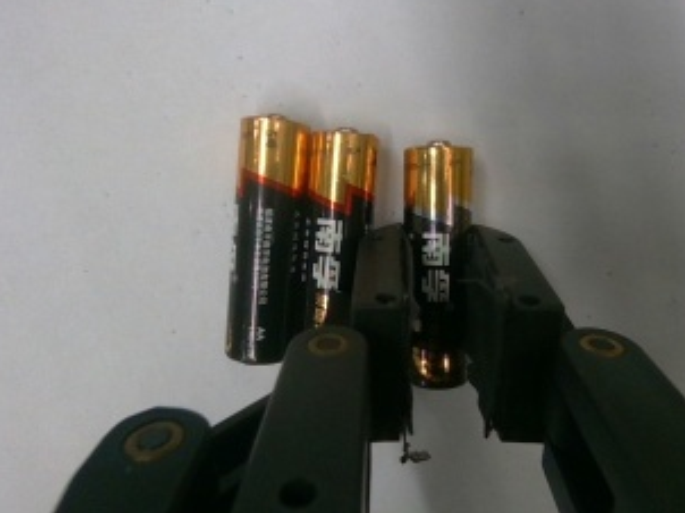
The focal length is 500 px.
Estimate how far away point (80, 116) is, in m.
0.109
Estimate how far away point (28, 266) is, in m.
0.112
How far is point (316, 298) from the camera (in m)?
0.096
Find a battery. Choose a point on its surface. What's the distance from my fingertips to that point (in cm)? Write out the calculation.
Where the fingertips would meet: at (426, 271), depth ≈ 11.2 cm
Battery: at (275, 137), depth ≈ 9.8 cm
Forward = object depth - fingertip depth = 9.8 - 11.2 = -1.4 cm
Right of the fingertips ≈ -3.1 cm
Down from the fingertips ≈ -2.7 cm
Total distance = √(forward² + right² + down²) = √((-1.4)² + (-3.1)² + (-2.7)²) = 4.3 cm
